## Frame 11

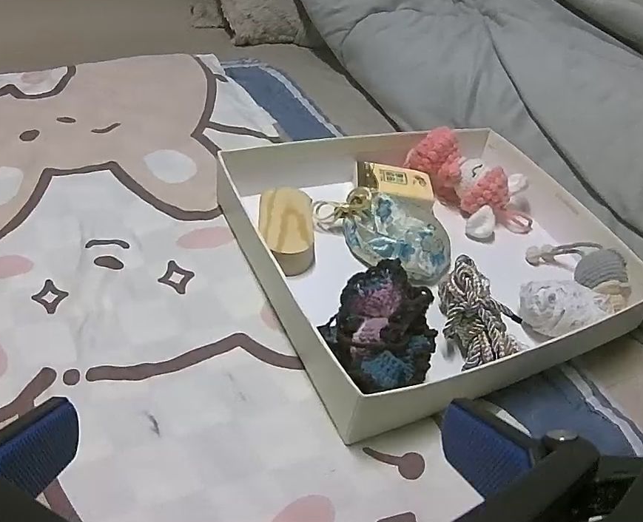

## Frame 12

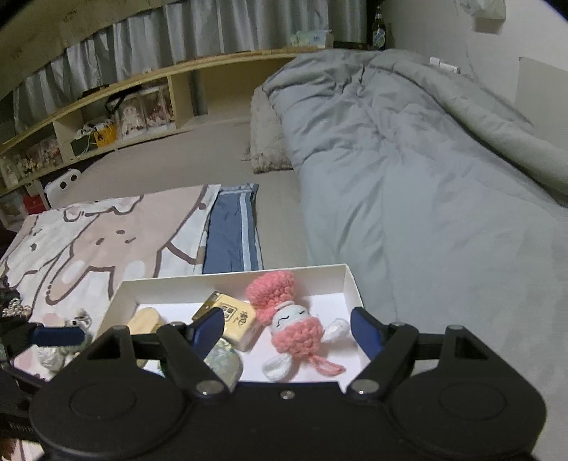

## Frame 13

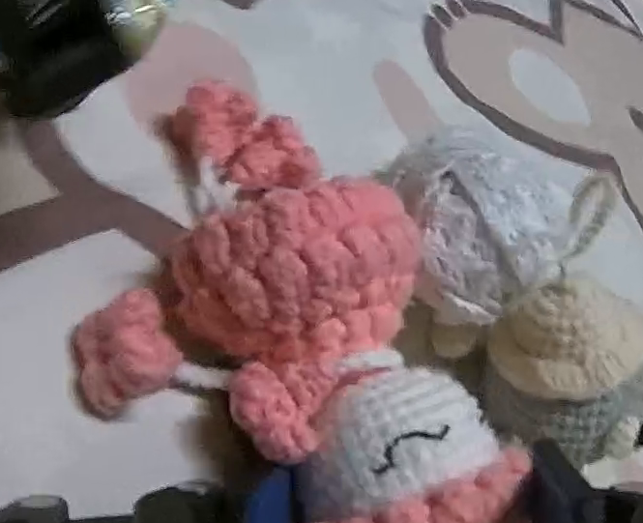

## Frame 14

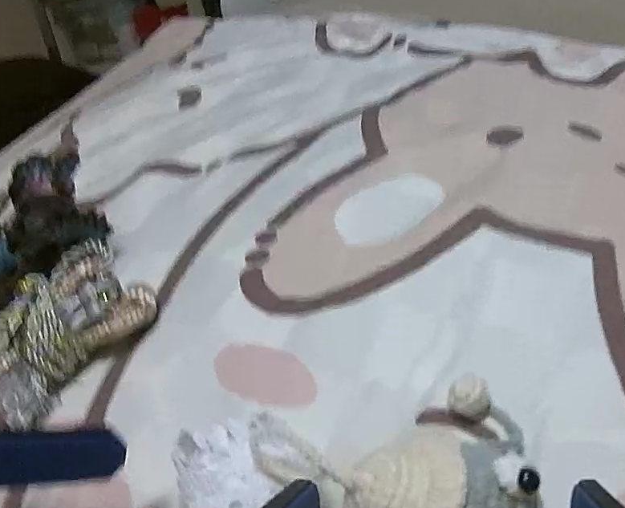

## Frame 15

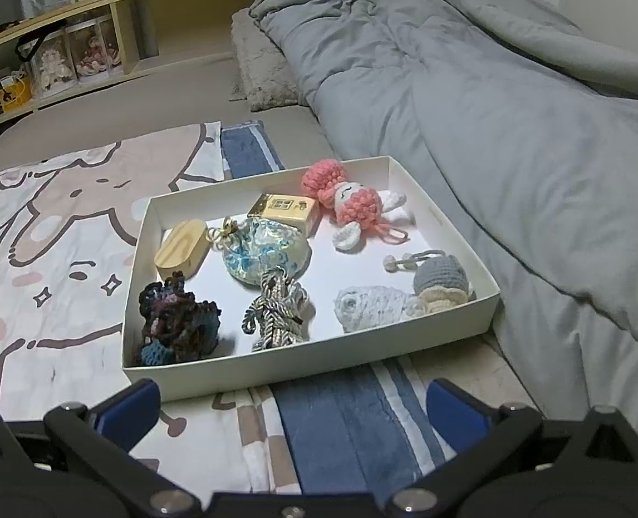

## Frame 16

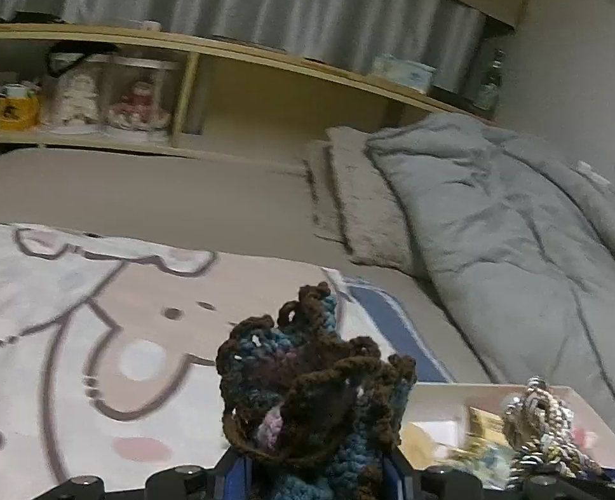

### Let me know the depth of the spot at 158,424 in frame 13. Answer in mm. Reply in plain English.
The depth is 145 mm.

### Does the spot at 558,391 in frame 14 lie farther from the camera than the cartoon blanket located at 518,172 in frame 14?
No

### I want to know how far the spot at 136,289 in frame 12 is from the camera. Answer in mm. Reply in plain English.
Approximately 325 mm.

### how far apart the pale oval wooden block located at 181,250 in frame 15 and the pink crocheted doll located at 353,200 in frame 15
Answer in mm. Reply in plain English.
The distance is about 195 mm.

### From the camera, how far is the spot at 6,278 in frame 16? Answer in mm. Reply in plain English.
Close to 498 mm.

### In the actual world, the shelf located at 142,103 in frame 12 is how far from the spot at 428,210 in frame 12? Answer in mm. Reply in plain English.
Close to 1257 mm.

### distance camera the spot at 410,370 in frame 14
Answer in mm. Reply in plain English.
Maybe 229 mm.

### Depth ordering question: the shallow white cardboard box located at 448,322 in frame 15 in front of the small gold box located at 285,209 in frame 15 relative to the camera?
Yes

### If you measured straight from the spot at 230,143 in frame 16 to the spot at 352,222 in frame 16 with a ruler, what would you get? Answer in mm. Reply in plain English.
It comes to 601 mm.

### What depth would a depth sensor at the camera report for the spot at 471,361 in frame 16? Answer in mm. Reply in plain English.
That's 654 mm.

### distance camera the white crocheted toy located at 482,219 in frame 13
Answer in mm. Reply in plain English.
It's roughly 167 mm from the lens.

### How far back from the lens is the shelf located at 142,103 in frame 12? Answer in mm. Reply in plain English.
That's 959 mm.

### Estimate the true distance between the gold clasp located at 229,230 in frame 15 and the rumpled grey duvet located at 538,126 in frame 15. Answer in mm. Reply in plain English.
Roughly 354 mm in a straight line.

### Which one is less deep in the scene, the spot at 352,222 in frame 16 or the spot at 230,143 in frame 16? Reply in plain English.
The spot at 352,222 in frame 16, I think.

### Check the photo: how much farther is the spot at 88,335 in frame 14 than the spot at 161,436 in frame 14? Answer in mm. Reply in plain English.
Roughly 37 mm farther from the camera.

